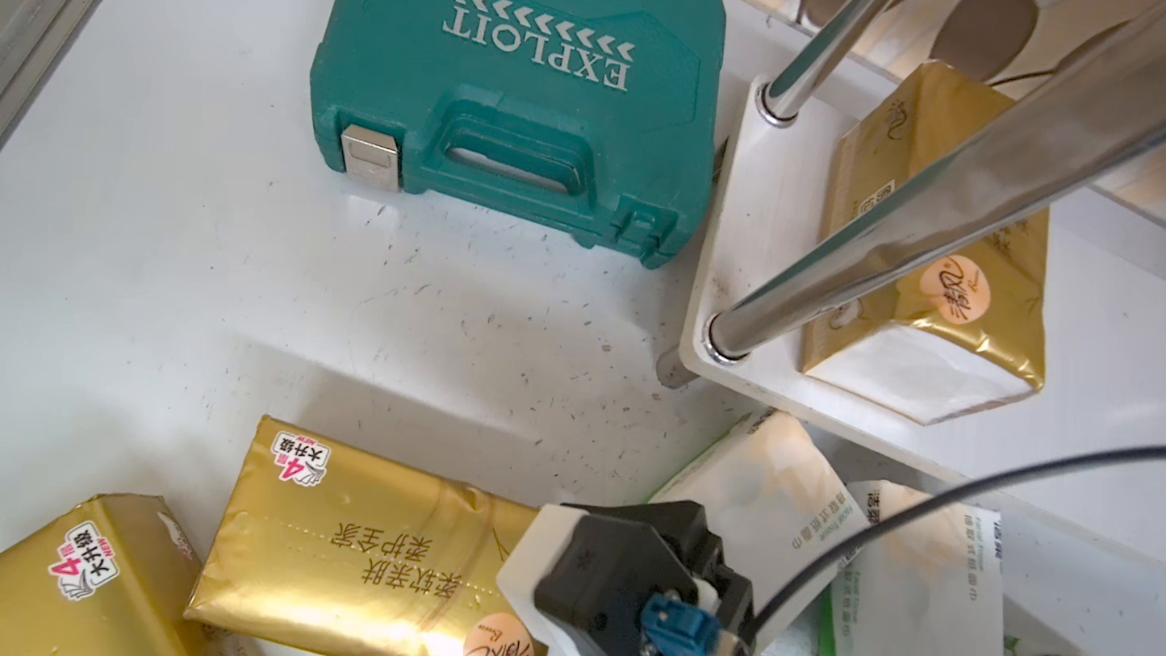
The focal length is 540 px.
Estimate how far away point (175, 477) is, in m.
0.291
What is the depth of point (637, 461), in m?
0.348
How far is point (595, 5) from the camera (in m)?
0.343
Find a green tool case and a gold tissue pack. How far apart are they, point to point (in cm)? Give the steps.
Green tool case: pixel (520, 56), depth: about 32.5 cm
Gold tissue pack: pixel (52, 655), depth: about 20.2 cm
Offset across the image: about 33.5 cm
Depth offset = 32.5 - 20.2 = 12.3 cm
Straight-line distance = sqrt(offset across the image^2 + depth offset^2) = sqrt(33.5^2 + 12.3^2) = 35.7 cm
